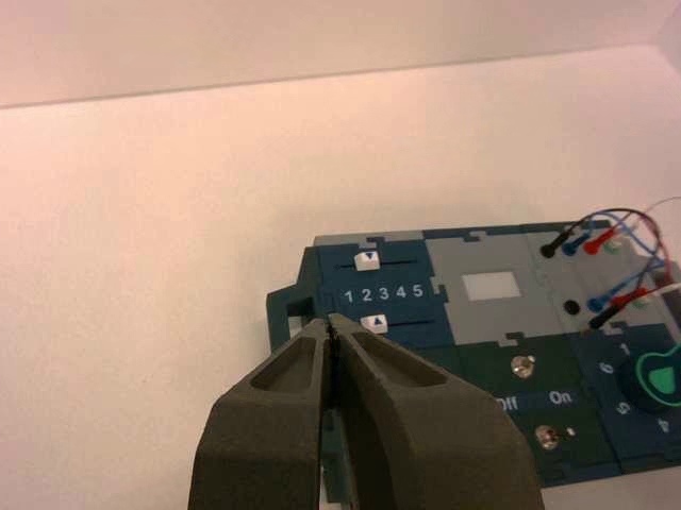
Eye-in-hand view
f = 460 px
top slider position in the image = <366, 258>
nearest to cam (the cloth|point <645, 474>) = Cloth not visible.
